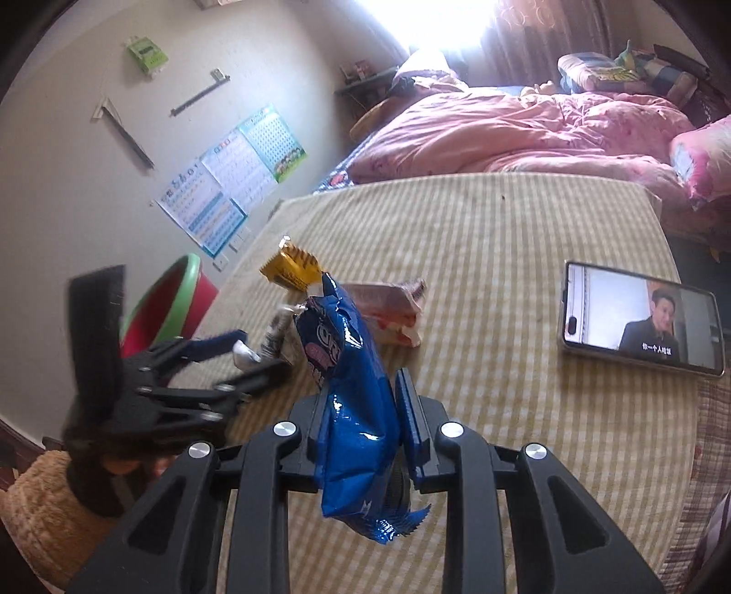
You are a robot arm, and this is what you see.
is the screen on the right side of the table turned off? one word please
no
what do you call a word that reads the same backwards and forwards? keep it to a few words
a palindrome
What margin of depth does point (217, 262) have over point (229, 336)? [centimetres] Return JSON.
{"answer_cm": 143.1}
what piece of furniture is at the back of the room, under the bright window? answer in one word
bed
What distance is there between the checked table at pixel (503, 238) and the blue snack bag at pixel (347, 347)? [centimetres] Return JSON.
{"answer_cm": 19.4}
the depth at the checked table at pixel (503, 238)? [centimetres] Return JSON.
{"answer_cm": 22.3}
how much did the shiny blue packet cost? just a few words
can't tell from the photo
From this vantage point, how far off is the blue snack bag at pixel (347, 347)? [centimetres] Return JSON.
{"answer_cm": 9.9}
